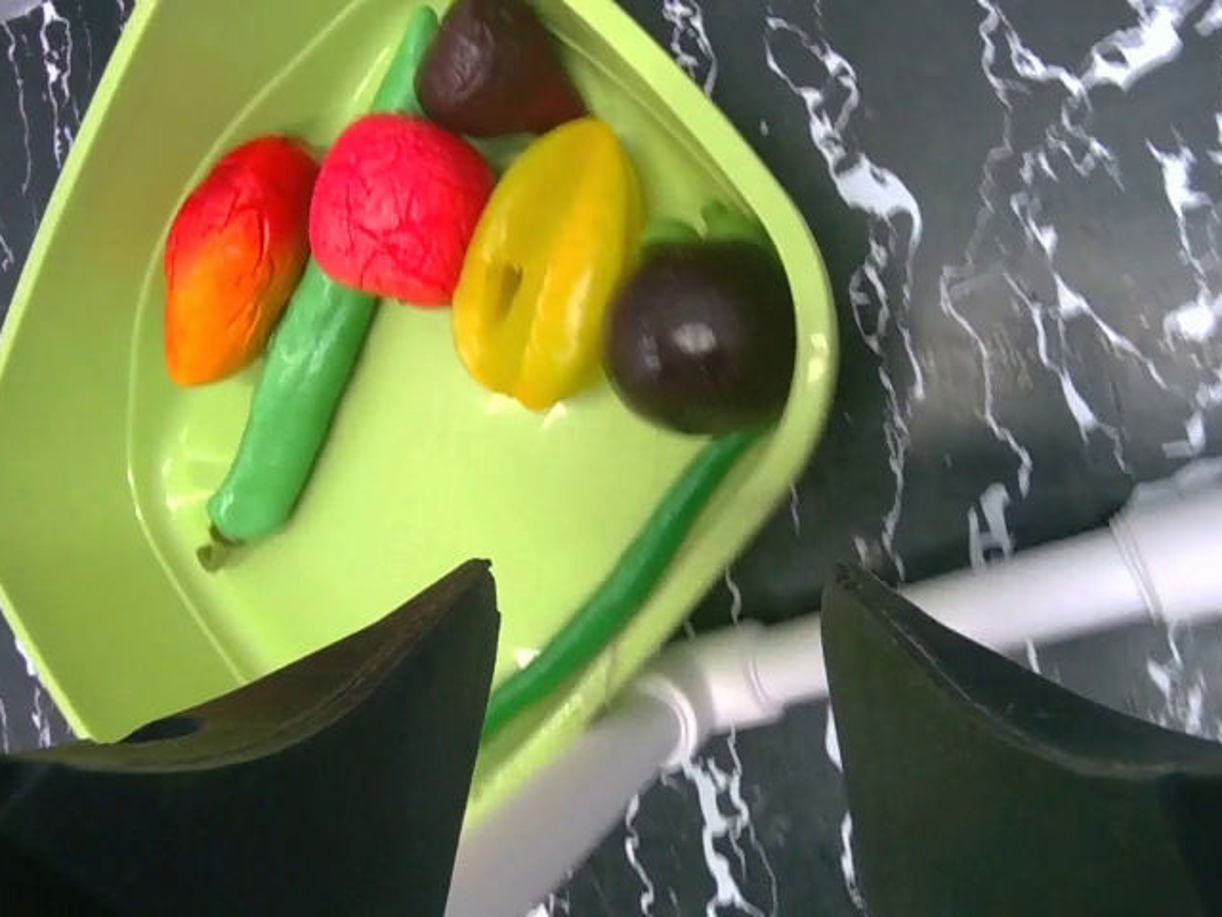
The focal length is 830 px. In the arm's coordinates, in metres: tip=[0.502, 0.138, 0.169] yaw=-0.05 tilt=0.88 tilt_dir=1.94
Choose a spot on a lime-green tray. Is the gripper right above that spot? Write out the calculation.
Lime-green tray: pixel (455, 478)
Where the gripper would land: (847, 484)
Gap right in the image ≈ -0.164 m
Gap up in the image ≈ -0.004 m
Image right, in the arm's axes = (cos(yaw), sin(yaw)) = (cos(-0.05), sin(-0.05)) = (0.999, -0.050)
Image up, in the arm's axes = (-sin(yaw), cos(yaw)) = (0.050, 0.999)
Move = gap right × image right + gap up × image up = -0.164 × (0.999, -0.050) + (-0.004) × (0.050, 0.999) = (-0.164, 0.004) m
Goal = tip + move = (0.502, 0.138) + (-0.164, 0.004) = (0.338, 0.142) m
Length of the move = √((-0.164)² + 0.004²) = 0.164 m
Lined up (within 0.02 m)? 0.164 ≥ 0.02, so no
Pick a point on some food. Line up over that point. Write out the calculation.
Food: pixel (235, 243)
Where the gripper would land: (847, 484)
Gap right in the image ≈ -0.224 m
Gap up in the image ≈ 0.089 m
Image right, in the arm's axes = (cos(yaw), sin(yaw)) = (cos(-0.05), sin(-0.05)) = (0.999, -0.050)
Image up, in the arm's axes = (-sin(yaw), cos(yaw)) = (0.050, 0.999)
Move = gap right × image right + gap up × image up = -0.224 × (0.999, -0.050) + 0.089 × (0.050, 0.999) = (-0.219, 0.100) m
Goal = tip + move = (0.502, 0.138) + (-0.219, 0.100) = (0.283, 0.238) m
Length of the move = √((-0.219)² + 0.100²) = 0.241 m
Already lined up (within 0.02 m)? 0.241 ≥ 0.02, so no
